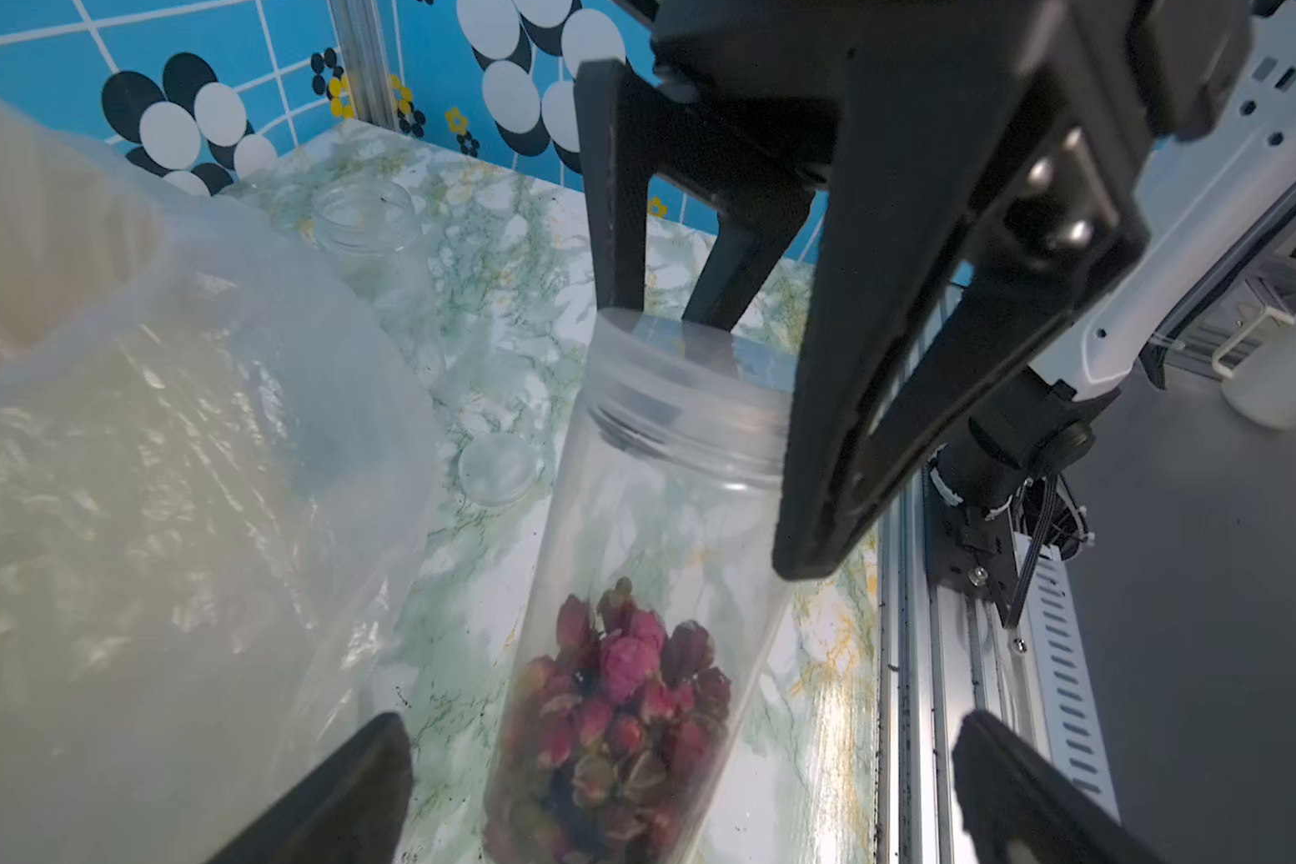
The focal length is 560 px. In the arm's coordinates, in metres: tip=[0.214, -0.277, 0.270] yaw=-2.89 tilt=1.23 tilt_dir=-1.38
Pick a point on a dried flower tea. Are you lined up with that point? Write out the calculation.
Dried flower tea: at (615, 735)
Where the gripper would land, going straight down: (646, 795)
Offset right in the picture ≈ -0.008 m
Offset up in the picture ≈ 0.008 m
Picture right, in the arm's axes = (cos(yaw), sin(yaw)) = (cos(-2.89), sin(-2.89)) = (-0.969, -0.249)
Picture up, in the arm's axes = (-sin(yaw), cos(yaw)) = (0.249, -0.969)
Move = offset right × picture right + offset up × picture up = -0.008 × (-0.969, -0.249) + 0.008 × (0.249, -0.969) = (0.010, -0.006) m
Goal = tip + move = (0.214, -0.277) + (0.010, -0.006) = (0.224, -0.283) m
Length of the move = √(0.010² + (-0.006)²) = 0.012 m
Lined up (within 0.02 m)? 0.012 < 0.02, so yes
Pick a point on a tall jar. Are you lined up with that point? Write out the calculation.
Tall jar: at (650, 560)
Where the gripper would land, going straight down: (646, 795)
Offset right in the picture ≈ -0.005 m
Offset up in the picture ≈ 0.028 m
Picture right, in the arm's axes = (cos(yaw), sin(yaw)) = (cos(-2.89), sin(-2.89)) = (-0.969, -0.249)
Picture up, in the arm's axes = (-sin(yaw), cos(yaw)) = (0.249, -0.969)
Move = offset right × picture right + offset up × picture up = -0.005 × (-0.969, -0.249) + 0.028 × (0.249, -0.969) = (0.012, -0.026) m
Goal = tip + move = (0.214, -0.277) + (0.012, -0.026) = (0.226, -0.303) m
Length of the move = √(0.012² + (-0.026)²) = 0.029 m
Lined up (within 0.02 m)? 0.029 ≥ 0.02, so no
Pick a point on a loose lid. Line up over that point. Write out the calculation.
Loose lid: at (497, 470)
Where the gripper would land, going straight down: (646, 795)
Offset right in the picture ≈ -0.097 m
Offset up in the picture ≈ 0.247 m
Picture right, in the arm's axes = (cos(yaw), sin(yaw)) = (cos(-2.89), sin(-2.89)) = (-0.969, -0.249)
Picture up, in the arm's axes = (-sin(yaw), cos(yaw)) = (0.249, -0.969)
Move = offset right × picture right + offset up × picture up = -0.097 × (-0.969, -0.249) + 0.247 × (0.249, -0.969) = (0.155, -0.215) m
Goal = tip + move = (0.214, -0.277) + (0.155, -0.215) = (0.369, -0.492) m
Length of the move = √(0.155² + (-0.215)²) = 0.265 m
Lined up before moving (within 0.02 m)? 0.265 ≥ 0.02, so no
